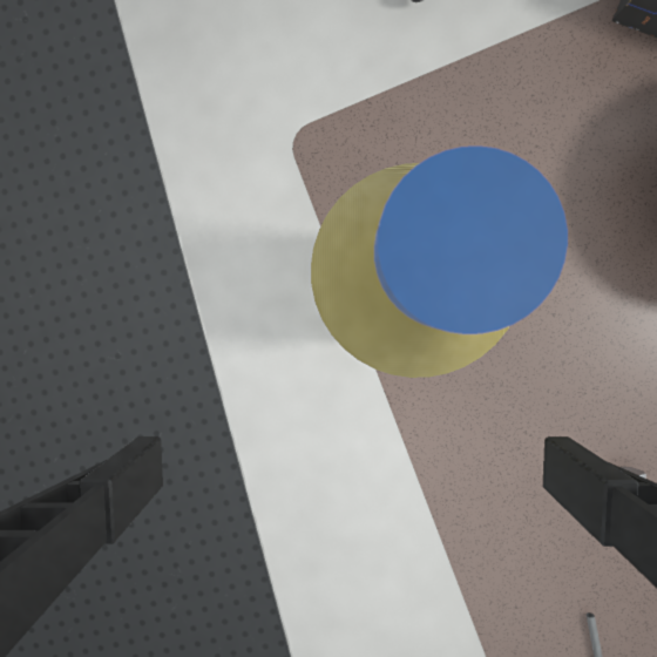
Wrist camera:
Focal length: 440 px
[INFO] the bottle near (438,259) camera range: 7.1 centimeters
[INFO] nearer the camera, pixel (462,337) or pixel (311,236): pixel (462,337)
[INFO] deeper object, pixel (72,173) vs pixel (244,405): pixel (72,173)
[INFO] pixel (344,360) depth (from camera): 27.7 centimeters
